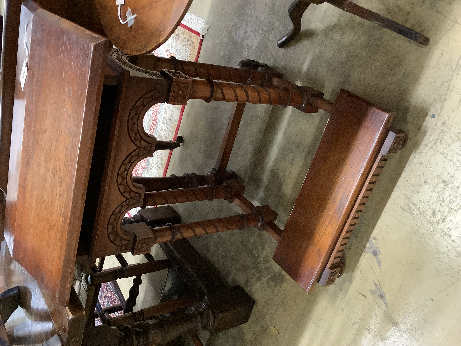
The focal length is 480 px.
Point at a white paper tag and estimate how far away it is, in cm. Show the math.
Location: (23, 74)
Edges: (22, 89), (25, 61)
Size in pixels = √((25 - 22)² + (89 - 61)²) = 28 px
Physical size ≈ 6.3 cm
Depth = focal length · physical size / size in pixels = 480 · 6.3 / 28 = 108.0 cm
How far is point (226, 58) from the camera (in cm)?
186.5
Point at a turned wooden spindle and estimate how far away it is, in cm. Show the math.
Location: (195, 229)
Edges: (131, 241), (276, 215)
Size in pixels = √((276 - 131)² + (241 - 215)²) = 147 px
Physical size ≈ 42.5 cm
Depth = focal length · physical size / size in pixels = 480 · 42.5 / 147 = 138.8 cm
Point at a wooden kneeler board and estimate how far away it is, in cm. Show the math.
Location: (335, 190)
Edges: (298, 283), (371, 104)
Size in pixels = √((371 - 298)² + (283 - 104)²) = 193 px
Physical size ≈ 52.3 cm
Depth = focal length · physical size / size in pixels = 480 · 52.3 / 193 = 130.1 cm
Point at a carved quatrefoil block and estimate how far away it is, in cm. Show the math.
Location: (178, 86)
Edges: (173, 70), (184, 104)
Size in pixels = √((184 - 173)² + (104 - 70)²) = 36 px
Physical size ≈ 8.5 cm
Depth = focal length · physical size / size in pixels = 480 · 8.5 / 36 = 113.3 cm
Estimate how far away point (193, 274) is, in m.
1.809
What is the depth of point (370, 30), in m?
1.330
